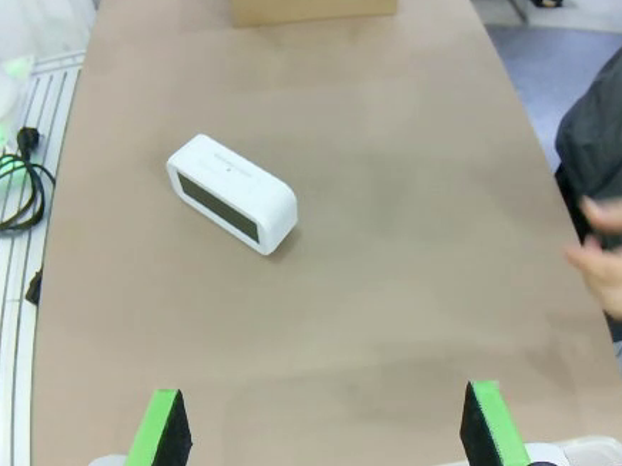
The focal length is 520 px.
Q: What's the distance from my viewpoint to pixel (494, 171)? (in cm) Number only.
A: 58.3
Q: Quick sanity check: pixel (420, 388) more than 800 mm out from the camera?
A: No.
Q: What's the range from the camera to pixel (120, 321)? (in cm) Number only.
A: 49.7
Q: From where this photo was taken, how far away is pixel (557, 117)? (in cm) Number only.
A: 183.1
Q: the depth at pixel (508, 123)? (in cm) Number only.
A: 62.1
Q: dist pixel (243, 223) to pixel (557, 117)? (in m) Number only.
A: 1.730
